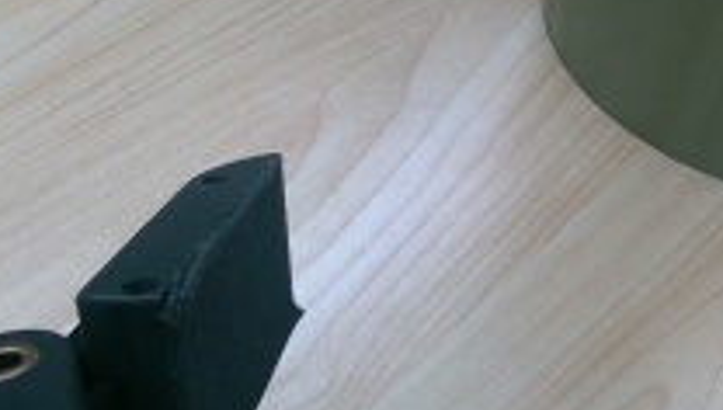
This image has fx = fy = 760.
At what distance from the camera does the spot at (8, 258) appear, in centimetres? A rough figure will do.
21 cm.

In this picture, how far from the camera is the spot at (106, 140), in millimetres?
232 mm.

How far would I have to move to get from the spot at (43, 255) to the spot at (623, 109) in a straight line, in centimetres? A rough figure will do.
17 cm.

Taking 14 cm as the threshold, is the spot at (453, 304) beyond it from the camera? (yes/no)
Yes.

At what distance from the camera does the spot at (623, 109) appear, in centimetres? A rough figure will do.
22 cm.

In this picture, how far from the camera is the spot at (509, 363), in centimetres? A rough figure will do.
18 cm.

